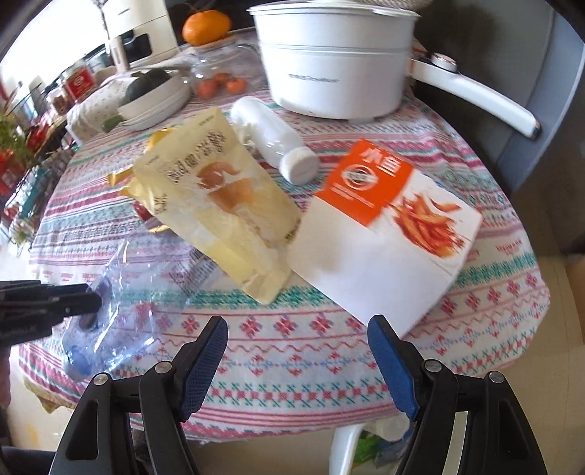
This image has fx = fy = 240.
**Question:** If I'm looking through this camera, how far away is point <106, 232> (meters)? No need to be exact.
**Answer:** Depth: 0.25m.

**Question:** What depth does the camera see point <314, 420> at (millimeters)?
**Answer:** Point <314, 420> sits about 138mm away.

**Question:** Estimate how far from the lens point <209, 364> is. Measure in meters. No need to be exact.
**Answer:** It's roughly 0.08m from the lens.

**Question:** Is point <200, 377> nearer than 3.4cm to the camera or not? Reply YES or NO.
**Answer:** NO.

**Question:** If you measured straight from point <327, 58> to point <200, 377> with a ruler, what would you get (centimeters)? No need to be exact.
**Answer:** About 31cm apart.

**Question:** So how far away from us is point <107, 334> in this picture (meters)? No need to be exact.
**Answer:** It's roughly 0.18m from the lens.

